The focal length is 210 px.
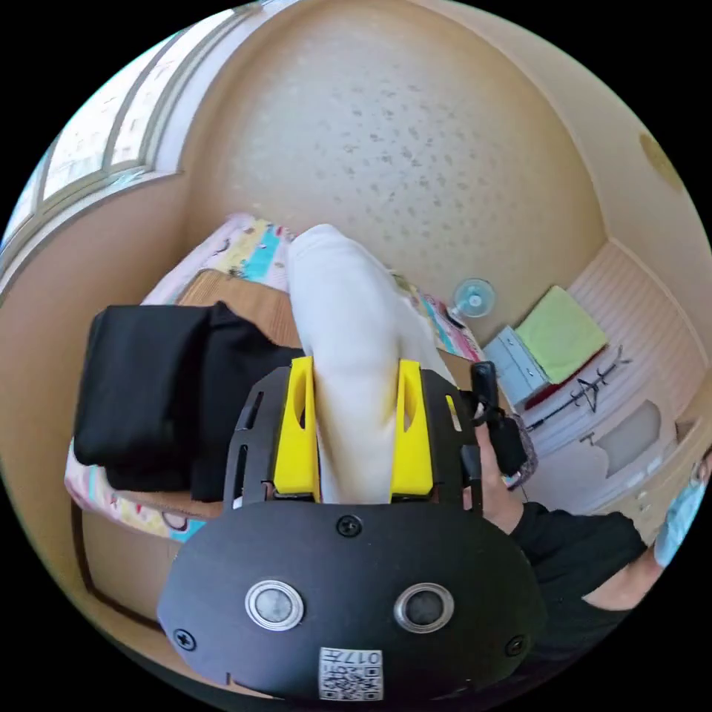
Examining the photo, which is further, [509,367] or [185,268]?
[509,367]

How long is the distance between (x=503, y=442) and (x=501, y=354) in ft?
5.727

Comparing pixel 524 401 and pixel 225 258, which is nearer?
pixel 225 258

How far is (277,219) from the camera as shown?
1.157 meters

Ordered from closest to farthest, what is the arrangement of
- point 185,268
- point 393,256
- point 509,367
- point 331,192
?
point 185,268 → point 331,192 → point 393,256 → point 509,367

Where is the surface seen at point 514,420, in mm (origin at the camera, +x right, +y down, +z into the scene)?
(979, 361, 1065)

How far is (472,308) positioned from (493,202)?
0.944m

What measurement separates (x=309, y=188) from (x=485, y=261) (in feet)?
5.255

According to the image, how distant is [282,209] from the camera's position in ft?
3.633

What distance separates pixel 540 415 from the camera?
1918 millimetres

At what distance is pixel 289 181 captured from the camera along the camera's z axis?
97.0 cm

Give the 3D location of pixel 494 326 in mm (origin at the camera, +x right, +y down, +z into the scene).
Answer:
(1710, -446, 2277)

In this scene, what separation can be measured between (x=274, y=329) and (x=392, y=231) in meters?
1.227

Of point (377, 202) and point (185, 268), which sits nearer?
point (185, 268)

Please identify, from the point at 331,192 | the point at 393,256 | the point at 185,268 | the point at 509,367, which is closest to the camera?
the point at 185,268

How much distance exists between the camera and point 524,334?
2.108 metres

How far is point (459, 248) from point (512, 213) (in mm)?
635

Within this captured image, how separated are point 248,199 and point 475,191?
1.611 m

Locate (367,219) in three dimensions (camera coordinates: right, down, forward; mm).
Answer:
(68, -998, 1262)

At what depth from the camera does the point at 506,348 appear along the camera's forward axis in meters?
2.185

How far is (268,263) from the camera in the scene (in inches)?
34.26

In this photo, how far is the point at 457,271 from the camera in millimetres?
1666

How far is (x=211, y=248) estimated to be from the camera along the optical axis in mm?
726
